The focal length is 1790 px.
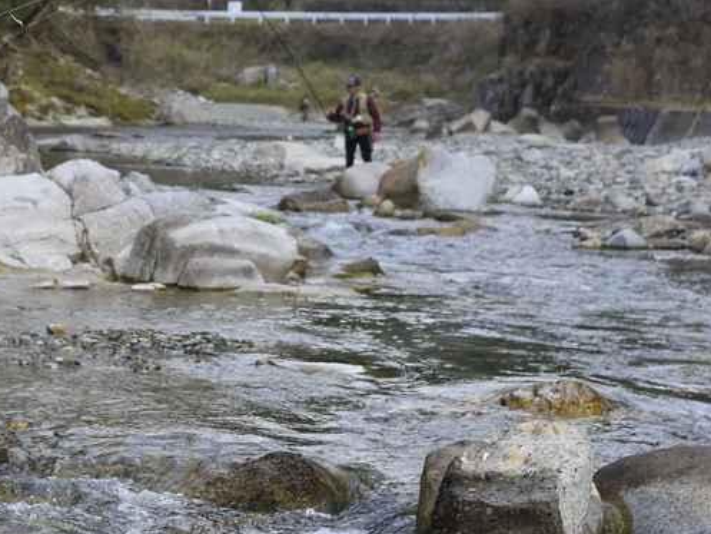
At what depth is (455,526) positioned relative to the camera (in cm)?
542

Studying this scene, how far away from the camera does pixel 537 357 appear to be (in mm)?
9696

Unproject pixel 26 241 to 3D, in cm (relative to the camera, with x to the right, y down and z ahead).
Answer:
(-241, -18, 1305)

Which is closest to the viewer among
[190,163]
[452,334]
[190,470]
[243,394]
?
[190,470]

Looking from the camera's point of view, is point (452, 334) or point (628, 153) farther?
point (628, 153)

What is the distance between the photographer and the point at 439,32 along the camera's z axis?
2716 inches

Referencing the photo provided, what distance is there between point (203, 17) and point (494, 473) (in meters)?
60.9

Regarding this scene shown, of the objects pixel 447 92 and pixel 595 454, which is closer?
pixel 595 454

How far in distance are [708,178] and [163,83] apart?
980 inches

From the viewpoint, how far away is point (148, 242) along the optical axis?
12.5 meters

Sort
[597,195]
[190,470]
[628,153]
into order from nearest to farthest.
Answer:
1. [190,470]
2. [597,195]
3. [628,153]

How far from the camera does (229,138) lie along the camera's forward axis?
3454cm

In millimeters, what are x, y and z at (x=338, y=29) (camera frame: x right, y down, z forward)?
(-681, -9633, 72739)

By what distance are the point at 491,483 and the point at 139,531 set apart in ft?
3.77

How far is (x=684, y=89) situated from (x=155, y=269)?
107 feet

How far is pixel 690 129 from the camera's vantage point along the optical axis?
38625 mm

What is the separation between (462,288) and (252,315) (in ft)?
7.49

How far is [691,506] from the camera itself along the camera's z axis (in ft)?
18.5

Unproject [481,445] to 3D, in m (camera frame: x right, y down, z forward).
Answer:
(0.38, 0.54, 5.59)

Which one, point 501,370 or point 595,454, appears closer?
point 595,454

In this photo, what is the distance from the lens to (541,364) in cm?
945

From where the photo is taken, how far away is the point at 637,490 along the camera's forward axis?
5.79 m

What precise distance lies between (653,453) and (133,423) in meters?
2.24
